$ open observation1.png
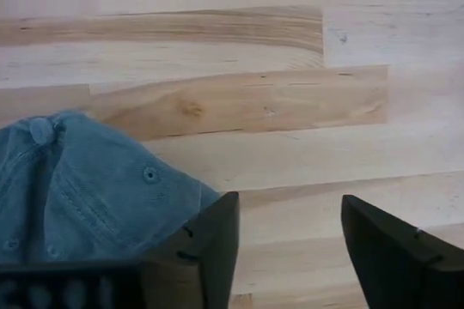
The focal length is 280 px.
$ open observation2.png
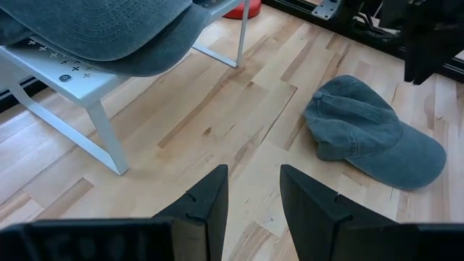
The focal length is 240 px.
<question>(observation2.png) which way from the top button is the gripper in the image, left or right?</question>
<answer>left</answer>
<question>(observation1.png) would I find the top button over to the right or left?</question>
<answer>left</answer>
